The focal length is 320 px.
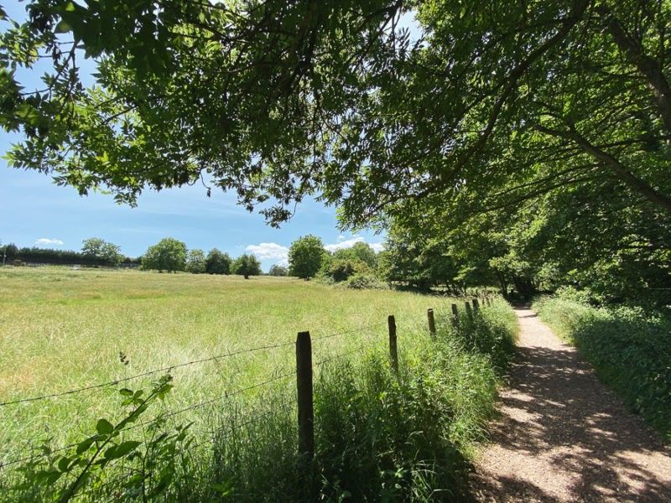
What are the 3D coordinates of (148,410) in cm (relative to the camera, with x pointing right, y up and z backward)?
(-230, -196, -391)

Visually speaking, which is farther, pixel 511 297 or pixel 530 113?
pixel 511 297

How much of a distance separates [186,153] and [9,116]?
1.15m

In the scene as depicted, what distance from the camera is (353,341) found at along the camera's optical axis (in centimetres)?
641

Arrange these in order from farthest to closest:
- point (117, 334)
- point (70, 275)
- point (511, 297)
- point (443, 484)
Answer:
point (70, 275) → point (511, 297) → point (117, 334) → point (443, 484)

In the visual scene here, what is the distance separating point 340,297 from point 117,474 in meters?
21.9

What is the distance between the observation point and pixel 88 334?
387 inches

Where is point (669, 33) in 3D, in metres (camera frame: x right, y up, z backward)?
(5.16, 3.36, -4.91)

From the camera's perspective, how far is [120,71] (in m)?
2.91

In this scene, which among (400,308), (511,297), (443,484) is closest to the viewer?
(443,484)

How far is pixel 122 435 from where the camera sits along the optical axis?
127 inches

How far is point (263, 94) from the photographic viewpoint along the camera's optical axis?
8.46 ft

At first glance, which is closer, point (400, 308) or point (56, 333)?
point (56, 333)

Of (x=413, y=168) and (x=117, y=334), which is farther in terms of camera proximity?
(x=117, y=334)

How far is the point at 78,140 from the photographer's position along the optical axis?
272 cm

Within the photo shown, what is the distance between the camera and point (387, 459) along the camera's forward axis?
3.09 m

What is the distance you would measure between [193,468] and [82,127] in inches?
121

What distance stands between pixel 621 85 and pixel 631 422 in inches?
214

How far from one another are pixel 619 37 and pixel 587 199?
12.8 ft

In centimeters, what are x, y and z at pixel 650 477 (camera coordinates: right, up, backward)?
(343, -246, -346)

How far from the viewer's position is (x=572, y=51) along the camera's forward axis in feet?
11.3

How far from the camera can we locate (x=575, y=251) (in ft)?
27.4

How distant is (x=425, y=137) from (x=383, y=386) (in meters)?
3.04
